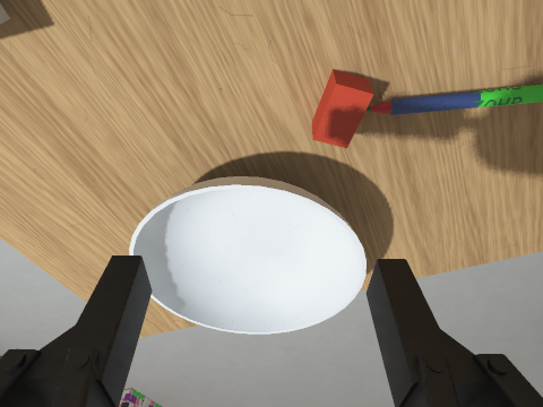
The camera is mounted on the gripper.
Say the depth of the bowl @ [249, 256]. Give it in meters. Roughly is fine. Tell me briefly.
The bowl @ [249, 256] is at a depth of 0.32 m.
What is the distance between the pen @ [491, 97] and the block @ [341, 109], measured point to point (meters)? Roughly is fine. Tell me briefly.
The Euclidean distance from the pen @ [491, 97] to the block @ [341, 109] measures 0.09 m.
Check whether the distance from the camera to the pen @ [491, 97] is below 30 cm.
Yes.
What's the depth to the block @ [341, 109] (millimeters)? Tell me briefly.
From the lens, the block @ [341, 109] is about 210 mm away.
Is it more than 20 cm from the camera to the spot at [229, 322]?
Yes.
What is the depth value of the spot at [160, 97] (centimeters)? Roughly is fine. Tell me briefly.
The range from the camera to the spot at [160, 97] is 23 cm.
